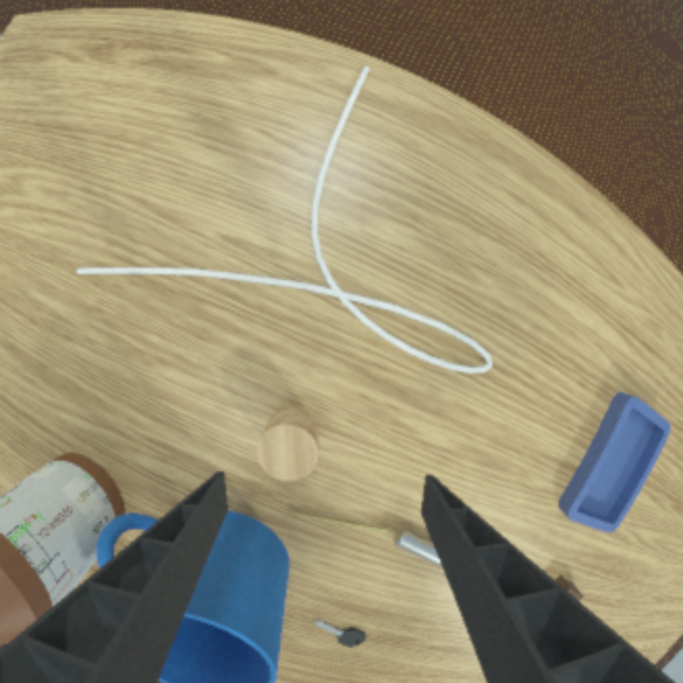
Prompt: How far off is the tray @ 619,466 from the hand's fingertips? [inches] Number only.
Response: 9.3

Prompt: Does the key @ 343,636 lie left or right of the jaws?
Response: right

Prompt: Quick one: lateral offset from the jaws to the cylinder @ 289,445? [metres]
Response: 0.018 to the left

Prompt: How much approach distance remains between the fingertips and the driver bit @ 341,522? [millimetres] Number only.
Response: 69

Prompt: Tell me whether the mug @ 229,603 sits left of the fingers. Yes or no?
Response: yes

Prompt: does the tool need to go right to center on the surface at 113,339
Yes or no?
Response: no

